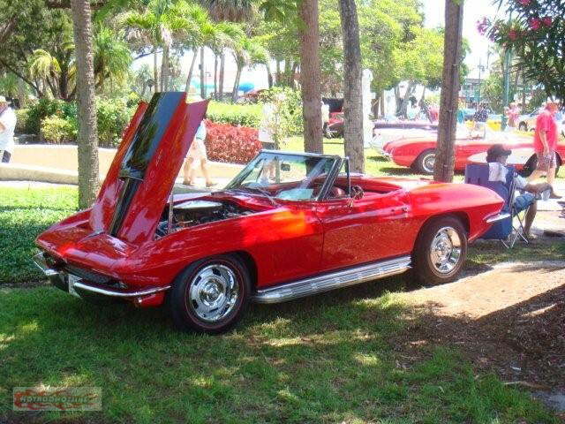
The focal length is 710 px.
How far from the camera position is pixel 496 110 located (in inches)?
2864

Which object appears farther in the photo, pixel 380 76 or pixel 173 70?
pixel 173 70

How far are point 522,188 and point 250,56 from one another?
1146 inches

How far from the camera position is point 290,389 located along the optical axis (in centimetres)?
433

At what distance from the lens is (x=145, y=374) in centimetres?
449

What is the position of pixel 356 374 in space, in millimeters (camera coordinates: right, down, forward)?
(478, 1050, 4582)

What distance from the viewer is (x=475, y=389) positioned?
4.30 meters

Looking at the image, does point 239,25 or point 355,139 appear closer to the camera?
point 355,139

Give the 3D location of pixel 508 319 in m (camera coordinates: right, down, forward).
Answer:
(1.80, 0.85, 5.63)

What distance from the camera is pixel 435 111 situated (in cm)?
3167

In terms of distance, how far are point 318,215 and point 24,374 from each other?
102 inches

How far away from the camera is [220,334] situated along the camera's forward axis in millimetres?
5309

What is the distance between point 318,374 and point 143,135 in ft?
8.12

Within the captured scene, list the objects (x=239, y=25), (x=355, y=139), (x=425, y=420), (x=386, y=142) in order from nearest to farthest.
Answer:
(x=425, y=420)
(x=355, y=139)
(x=386, y=142)
(x=239, y=25)

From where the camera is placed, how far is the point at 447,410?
404 cm

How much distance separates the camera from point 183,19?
24.0 metres

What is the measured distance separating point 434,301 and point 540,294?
0.92m

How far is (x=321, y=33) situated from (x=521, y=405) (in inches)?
1578

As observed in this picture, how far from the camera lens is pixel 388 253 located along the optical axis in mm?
6395

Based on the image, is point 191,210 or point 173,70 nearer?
point 191,210

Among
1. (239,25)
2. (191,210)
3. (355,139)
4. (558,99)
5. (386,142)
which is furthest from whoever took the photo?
(239,25)

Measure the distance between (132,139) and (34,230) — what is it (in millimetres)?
2955

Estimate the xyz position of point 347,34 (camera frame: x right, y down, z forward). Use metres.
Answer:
(0.79, -2.16, 8.58)
